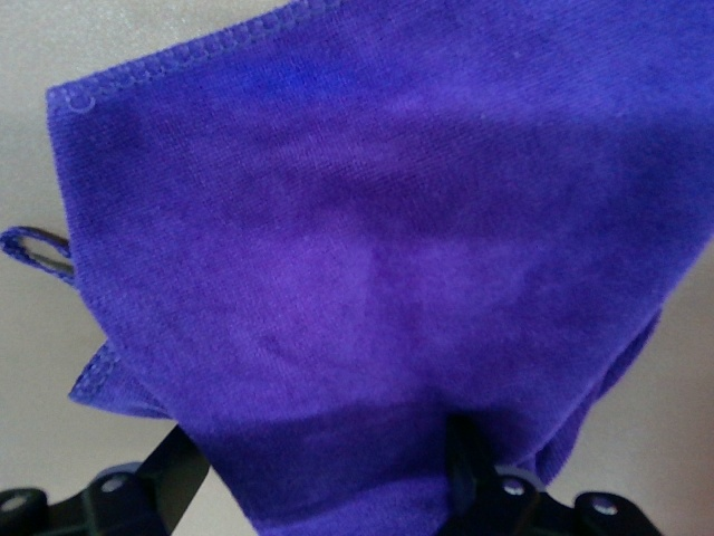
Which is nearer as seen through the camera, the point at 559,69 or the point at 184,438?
the point at 559,69

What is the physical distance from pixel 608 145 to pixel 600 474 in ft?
0.430

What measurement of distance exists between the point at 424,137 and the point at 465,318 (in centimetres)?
5.5

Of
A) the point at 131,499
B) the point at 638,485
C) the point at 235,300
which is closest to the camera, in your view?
the point at 131,499

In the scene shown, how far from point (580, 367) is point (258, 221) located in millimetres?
104

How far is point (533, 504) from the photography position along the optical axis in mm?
100

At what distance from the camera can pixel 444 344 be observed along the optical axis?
13.2 centimetres

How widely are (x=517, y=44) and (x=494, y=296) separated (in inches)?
2.72

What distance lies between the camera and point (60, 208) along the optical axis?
134 millimetres

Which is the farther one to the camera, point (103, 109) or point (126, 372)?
point (126, 372)

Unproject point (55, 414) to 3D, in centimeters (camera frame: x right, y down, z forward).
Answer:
(-11.6, 5.5, 16.3)

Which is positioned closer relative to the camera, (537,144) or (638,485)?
(537,144)

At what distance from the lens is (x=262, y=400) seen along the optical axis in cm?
12.7

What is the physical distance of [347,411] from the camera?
133mm

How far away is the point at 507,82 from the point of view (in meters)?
0.113

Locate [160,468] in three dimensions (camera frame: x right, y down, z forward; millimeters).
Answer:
(-54, 54, 116)

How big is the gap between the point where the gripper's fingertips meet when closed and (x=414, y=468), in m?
0.038

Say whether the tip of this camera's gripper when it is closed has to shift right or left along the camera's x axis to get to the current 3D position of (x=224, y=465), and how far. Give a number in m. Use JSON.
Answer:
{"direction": "left", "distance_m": 0.030}

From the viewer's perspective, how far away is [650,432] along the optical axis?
16.3cm

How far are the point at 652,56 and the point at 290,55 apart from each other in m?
0.094

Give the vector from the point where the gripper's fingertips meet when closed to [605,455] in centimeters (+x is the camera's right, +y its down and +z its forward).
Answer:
(10.7, 1.3, 0.4)

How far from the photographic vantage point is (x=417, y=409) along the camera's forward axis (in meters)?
0.137

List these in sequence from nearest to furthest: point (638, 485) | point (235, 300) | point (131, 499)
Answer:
point (131, 499), point (235, 300), point (638, 485)

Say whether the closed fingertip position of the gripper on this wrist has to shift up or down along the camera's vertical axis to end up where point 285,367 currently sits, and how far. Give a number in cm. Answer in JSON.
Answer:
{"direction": "up", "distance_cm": 3.1}

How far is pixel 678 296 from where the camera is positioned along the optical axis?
0.142 m

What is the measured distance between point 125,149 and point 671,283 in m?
0.156

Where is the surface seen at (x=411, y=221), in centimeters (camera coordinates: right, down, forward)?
(1.5, -1.4, 12.3)
